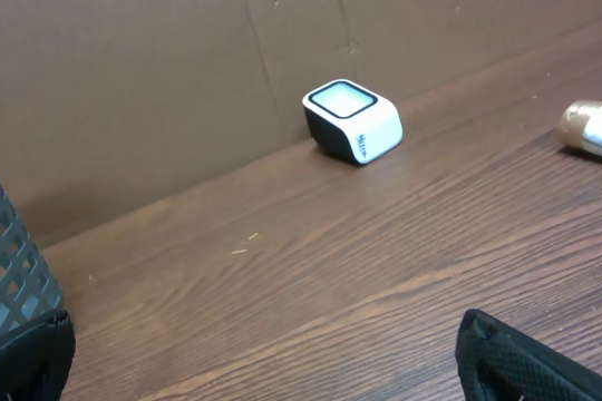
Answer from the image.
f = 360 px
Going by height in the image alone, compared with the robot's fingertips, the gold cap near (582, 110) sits higher.
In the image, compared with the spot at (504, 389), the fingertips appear higher.
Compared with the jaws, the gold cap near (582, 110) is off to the right.
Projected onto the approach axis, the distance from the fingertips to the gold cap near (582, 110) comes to 0.288 m.
